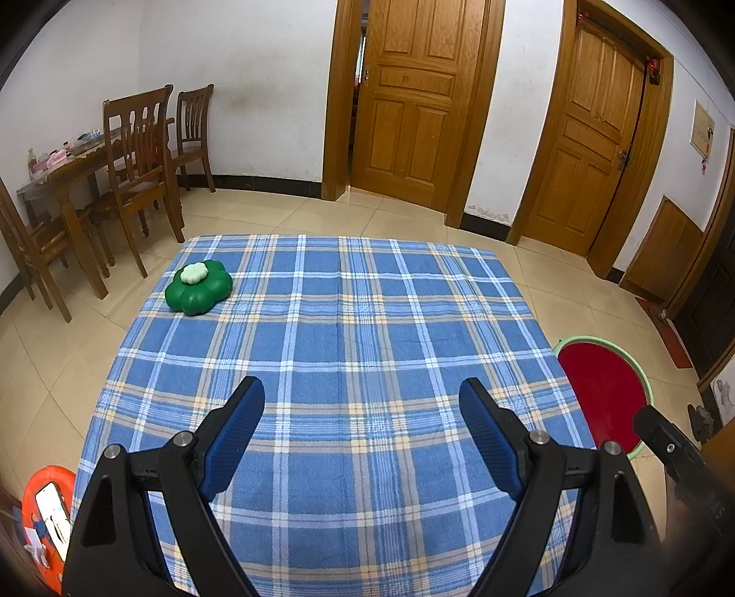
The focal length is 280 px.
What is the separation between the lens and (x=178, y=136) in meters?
1.669

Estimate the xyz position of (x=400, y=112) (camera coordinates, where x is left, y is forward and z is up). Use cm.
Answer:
(-25.5, 164.3, 133.6)

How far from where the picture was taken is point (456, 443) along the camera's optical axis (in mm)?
229

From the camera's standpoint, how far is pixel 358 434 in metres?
0.232

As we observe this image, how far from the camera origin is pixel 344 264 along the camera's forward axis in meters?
0.416

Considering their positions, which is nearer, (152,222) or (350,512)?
(350,512)

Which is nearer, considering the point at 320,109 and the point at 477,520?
the point at 477,520

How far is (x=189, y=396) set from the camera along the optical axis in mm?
234

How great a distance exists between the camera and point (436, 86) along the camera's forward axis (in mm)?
1421

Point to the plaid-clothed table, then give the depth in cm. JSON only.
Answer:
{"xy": [367, 331], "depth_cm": 32.4}

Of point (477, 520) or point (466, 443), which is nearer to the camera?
point (477, 520)

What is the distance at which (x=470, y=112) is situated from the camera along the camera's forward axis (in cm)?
136.4

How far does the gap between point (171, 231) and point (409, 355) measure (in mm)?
1882

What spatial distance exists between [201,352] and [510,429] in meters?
0.303

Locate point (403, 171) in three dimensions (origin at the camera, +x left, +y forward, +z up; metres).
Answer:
(-0.294, 1.925, 0.976)

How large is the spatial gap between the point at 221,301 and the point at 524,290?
1.508 meters

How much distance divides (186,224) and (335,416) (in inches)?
74.60

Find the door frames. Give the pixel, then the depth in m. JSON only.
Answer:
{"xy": [554, 113], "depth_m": 1.125}

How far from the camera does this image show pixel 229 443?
74 mm
